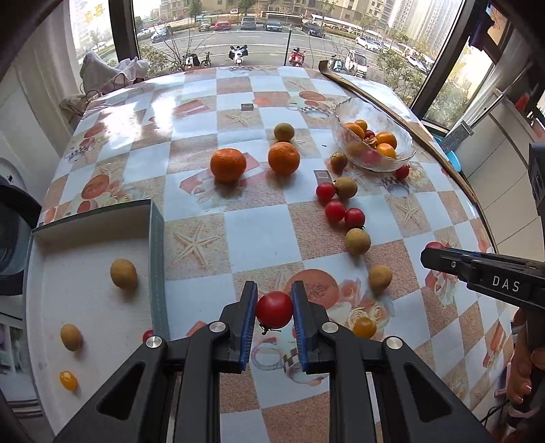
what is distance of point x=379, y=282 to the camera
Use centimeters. 17.5 centimeters
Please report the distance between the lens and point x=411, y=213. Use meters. 0.239 meters
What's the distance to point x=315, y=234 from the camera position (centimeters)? 20.9 centimeters
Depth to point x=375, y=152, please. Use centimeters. 20.9 centimeters
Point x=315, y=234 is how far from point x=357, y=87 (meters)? 0.386 meters
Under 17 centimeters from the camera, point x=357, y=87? no
